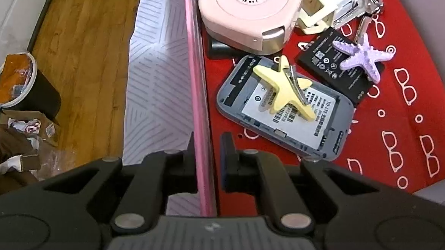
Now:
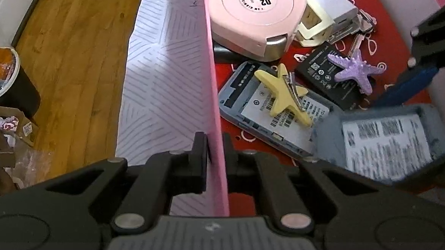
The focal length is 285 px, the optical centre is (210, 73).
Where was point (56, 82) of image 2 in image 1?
[75, 81]
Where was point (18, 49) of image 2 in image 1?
[35, 53]
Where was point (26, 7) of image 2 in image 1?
[39, 10]
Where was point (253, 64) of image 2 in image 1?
[254, 58]
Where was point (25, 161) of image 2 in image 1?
[50, 161]
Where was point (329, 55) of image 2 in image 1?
[334, 42]
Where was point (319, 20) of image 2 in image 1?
[322, 5]
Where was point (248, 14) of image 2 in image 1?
[242, 8]
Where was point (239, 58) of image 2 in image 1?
[239, 53]
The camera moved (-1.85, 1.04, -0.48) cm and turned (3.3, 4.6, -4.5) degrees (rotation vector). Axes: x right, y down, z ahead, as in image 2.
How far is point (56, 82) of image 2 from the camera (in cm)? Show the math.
Same point in image 1: (75, 81)
Lens distortion: too large to triangulate
Estimated depth ≈ 107.9 cm
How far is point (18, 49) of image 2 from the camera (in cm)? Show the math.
Same point in image 1: (35, 53)
Lens distortion: too large to triangulate
Estimated depth ≈ 117.6 cm
